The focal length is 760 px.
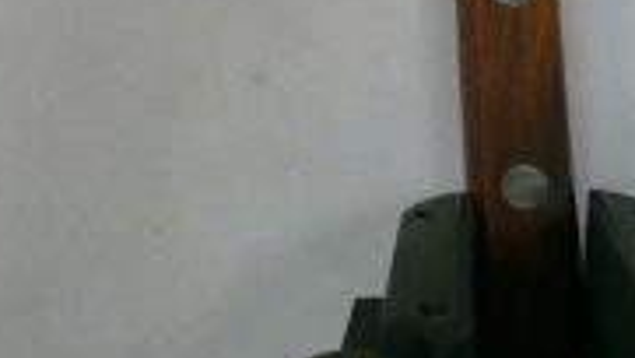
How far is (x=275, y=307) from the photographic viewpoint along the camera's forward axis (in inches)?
4.44

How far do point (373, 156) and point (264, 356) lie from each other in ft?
0.108

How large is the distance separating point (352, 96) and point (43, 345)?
2.24 inches

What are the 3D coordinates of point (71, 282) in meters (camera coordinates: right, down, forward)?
(-0.034, 0.015, 0.117)

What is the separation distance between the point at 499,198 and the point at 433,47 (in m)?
0.030

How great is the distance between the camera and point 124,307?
116mm

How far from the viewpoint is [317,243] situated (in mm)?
112

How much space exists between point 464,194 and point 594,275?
1.9 cm

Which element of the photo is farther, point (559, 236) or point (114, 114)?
point (114, 114)

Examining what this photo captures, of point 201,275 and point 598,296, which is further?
point 201,275

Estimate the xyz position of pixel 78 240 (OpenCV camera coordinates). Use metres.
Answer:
(-0.033, 0.009, 0.117)

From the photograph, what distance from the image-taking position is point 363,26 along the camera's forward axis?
112mm

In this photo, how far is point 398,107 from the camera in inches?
4.36

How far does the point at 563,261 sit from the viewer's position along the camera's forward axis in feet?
0.286

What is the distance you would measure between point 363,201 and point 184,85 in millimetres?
31

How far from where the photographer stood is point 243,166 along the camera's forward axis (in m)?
0.114

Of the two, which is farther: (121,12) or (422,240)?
(121,12)

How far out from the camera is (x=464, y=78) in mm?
94

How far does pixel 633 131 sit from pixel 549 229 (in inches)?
1.12

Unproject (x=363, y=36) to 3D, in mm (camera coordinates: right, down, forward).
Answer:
(7, -21, 112)

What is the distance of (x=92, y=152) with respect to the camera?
0.385 feet
